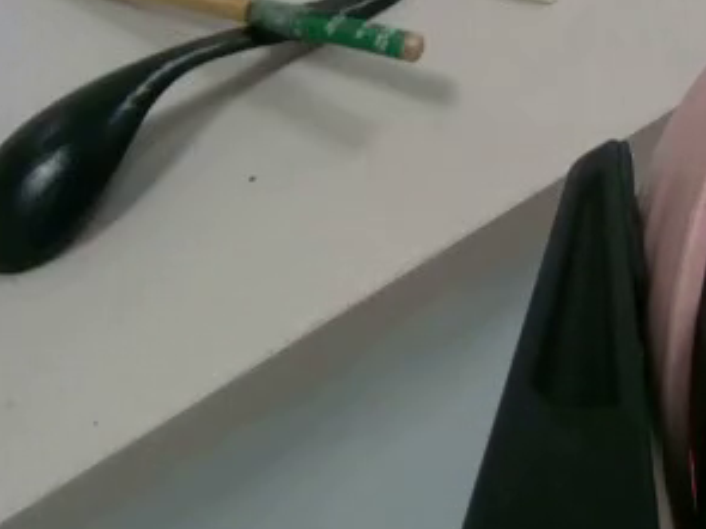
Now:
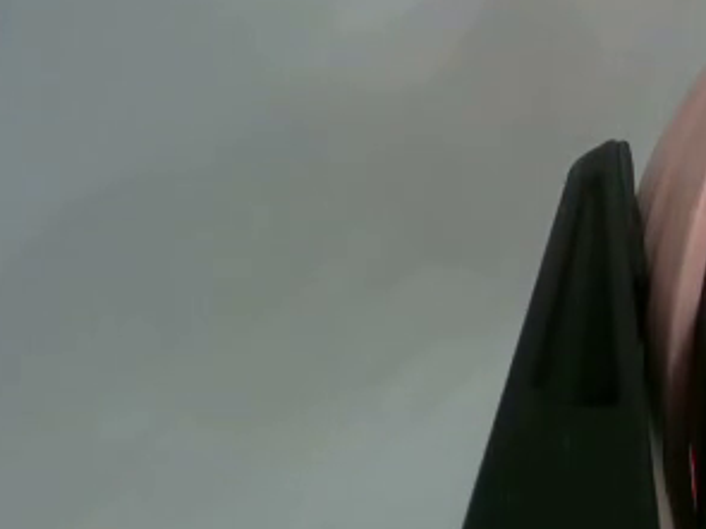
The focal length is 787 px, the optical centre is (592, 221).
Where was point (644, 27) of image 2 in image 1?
hidden
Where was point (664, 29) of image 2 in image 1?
hidden
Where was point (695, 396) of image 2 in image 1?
on the gripper
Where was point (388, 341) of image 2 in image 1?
out of view
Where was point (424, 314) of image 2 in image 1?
out of view
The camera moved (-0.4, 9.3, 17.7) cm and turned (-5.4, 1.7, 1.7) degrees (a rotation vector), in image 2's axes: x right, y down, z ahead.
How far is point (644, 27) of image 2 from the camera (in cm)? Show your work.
Same point in image 1: hidden, so can't triangulate
Estimated depth ~ 21.6 cm
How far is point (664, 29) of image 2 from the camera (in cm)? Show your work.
Same point in image 1: hidden, so can't triangulate
Estimated depth ~ 22.3 cm
